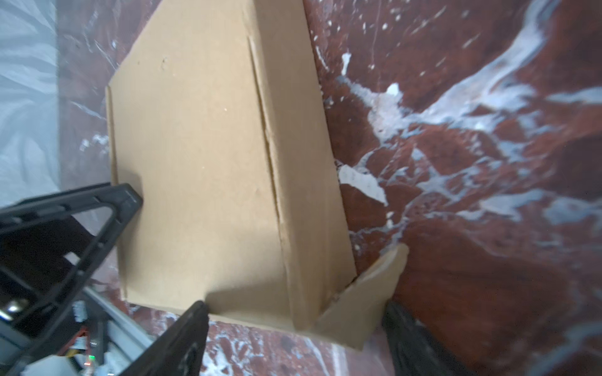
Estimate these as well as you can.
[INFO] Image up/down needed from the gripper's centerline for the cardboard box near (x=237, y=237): up
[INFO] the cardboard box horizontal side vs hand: left
